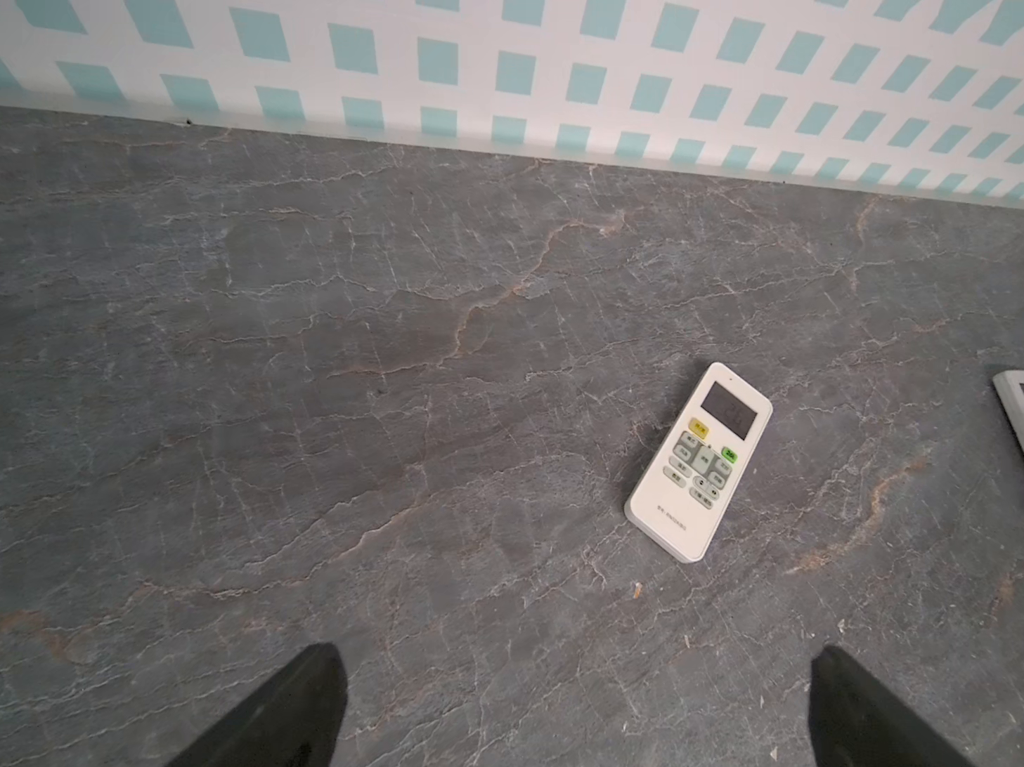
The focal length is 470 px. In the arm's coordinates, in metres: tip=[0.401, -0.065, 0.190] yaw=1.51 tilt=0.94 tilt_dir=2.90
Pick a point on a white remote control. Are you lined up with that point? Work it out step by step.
White remote control: at (686, 487)
Going straight down, the gripper lands at: (485, 666)
Gap right in the image ≈ 0.119 m
Gap up in the image ≈ 0.093 m
Image right, in the arm's axes = (cos(yaw), sin(yaw)) = (cos(1.51), sin(1.51)) = (0.061, 0.998)
Image up, in the arm's axes = (-sin(yaw), cos(yaw)) = (-0.998, 0.061)
Move = gap right × image right + gap up × image up = 0.119 × (0.061, 0.998) + 0.093 × (-0.998, 0.061) = (-0.086, 0.124) m
Goal = tip + move = (0.401, -0.065) + (-0.086, 0.124) = (0.315, 0.059) m
Length of the move = √((-0.086)² + 0.124²) = 0.151 m
Lined up (within 0.02 m)? 0.151 ≥ 0.02, so no
